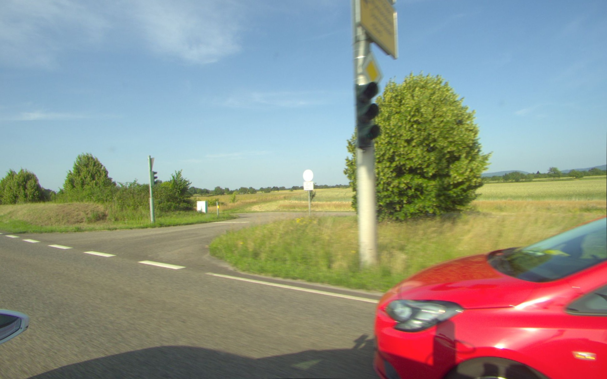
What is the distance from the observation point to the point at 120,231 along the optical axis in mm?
15640

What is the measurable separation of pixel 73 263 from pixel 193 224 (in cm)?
1144

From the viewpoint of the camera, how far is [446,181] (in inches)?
504

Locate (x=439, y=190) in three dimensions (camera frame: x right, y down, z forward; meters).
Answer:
(5.82, -0.20, 13.29)

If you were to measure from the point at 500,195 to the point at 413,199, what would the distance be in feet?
113

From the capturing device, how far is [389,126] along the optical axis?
44.1 feet

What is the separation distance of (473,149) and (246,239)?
38.6ft

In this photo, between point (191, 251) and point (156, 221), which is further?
point (156, 221)

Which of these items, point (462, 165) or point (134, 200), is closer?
point (462, 165)

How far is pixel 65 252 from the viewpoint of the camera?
9617 mm

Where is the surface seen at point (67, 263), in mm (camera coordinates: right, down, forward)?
(-5911, 1645, 7758)

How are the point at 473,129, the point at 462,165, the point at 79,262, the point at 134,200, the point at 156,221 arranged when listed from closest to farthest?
the point at 79,262
the point at 462,165
the point at 473,129
the point at 156,221
the point at 134,200

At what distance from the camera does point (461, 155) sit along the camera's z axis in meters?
14.7

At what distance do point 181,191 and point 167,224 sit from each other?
852 cm

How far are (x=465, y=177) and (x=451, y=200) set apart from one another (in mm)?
1188

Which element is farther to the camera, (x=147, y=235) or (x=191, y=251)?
(x=147, y=235)

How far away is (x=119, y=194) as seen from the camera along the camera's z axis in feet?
77.6

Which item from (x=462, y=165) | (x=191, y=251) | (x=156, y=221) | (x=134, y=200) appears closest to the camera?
(x=191, y=251)

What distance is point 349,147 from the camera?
1445 centimetres

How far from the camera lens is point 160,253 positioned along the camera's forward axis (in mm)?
9170

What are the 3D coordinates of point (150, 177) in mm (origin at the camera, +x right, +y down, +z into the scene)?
(-9298, -1012, 18865)

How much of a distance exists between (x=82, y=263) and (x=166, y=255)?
1.94 meters

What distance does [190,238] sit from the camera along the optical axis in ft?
39.8
